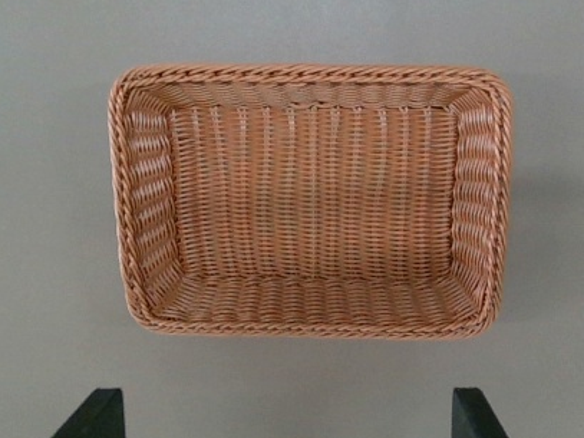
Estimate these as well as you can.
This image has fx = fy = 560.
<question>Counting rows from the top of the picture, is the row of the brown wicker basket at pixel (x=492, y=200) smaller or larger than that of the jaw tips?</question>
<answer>smaller</answer>
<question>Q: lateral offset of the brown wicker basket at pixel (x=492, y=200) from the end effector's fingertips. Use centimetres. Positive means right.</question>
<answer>15.6</answer>
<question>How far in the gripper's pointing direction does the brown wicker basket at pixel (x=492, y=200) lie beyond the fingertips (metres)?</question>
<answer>0.324</answer>
